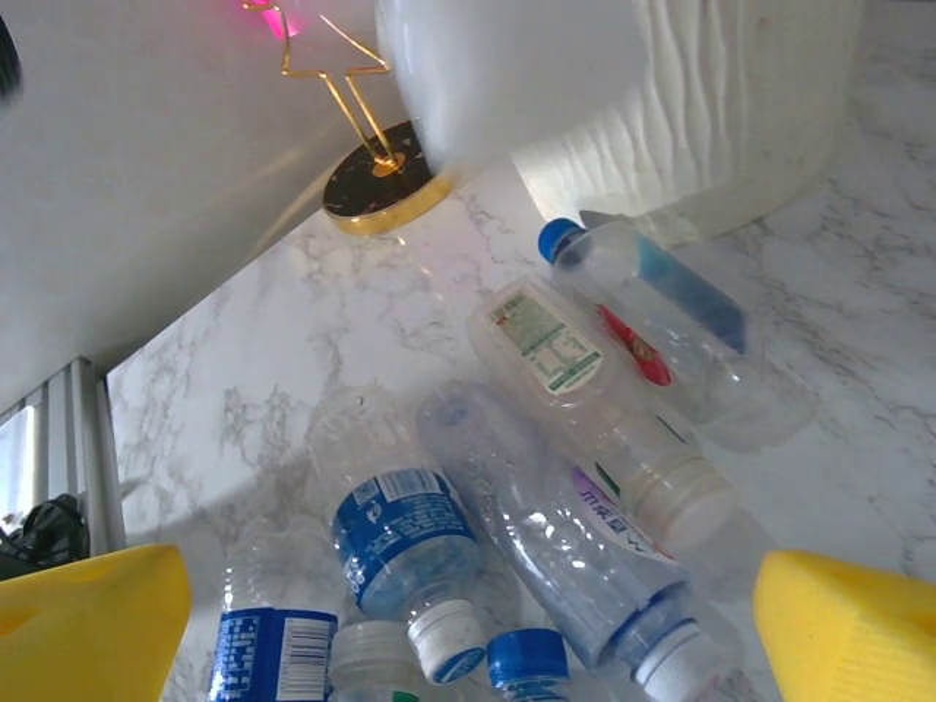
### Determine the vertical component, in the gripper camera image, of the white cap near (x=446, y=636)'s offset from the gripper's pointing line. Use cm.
13.3 cm down

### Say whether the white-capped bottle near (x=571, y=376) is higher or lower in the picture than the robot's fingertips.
higher

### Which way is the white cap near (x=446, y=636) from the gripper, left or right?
left

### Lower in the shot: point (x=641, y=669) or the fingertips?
point (x=641, y=669)

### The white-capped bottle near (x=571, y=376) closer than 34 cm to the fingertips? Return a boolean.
true

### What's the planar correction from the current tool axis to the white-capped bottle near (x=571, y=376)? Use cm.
4.6 cm right and 5.1 cm down

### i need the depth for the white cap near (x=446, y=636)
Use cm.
23.7 cm

